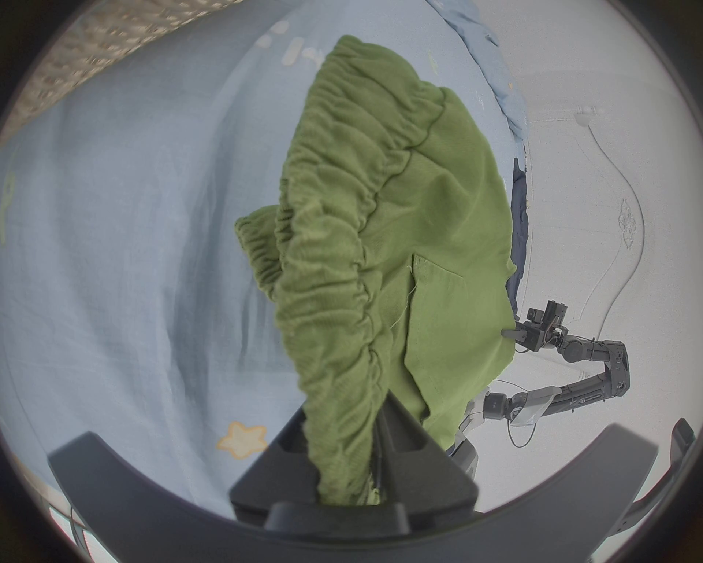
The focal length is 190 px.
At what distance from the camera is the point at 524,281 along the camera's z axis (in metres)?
0.717

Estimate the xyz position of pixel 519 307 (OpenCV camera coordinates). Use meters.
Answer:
(0.804, 0.120, 0.721)

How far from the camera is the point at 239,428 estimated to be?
3.62 inches

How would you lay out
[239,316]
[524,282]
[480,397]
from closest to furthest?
[239,316]
[480,397]
[524,282]

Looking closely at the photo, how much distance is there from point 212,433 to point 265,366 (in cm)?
6.0

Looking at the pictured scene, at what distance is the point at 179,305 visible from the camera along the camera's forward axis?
0.068 m

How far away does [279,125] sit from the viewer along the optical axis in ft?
0.256

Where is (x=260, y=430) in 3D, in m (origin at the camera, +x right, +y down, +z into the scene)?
(-0.062, 0.101, 0.101)

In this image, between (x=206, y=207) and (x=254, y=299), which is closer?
(x=206, y=207)

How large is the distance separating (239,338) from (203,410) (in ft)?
0.171

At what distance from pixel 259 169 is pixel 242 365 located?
10.3cm

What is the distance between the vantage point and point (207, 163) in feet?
0.208

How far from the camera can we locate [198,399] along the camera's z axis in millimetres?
76

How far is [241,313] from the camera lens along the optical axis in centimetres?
8.7

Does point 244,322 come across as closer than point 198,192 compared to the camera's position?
No

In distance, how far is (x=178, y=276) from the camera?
0.216ft

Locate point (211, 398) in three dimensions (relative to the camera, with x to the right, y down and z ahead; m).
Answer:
(-0.078, 0.065, 0.080)

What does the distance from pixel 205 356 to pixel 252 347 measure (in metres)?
0.025

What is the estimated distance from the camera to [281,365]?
10.5cm

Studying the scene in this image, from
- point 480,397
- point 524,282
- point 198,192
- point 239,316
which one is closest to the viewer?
point 198,192

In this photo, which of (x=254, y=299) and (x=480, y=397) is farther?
(x=480, y=397)

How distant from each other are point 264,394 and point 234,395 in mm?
19
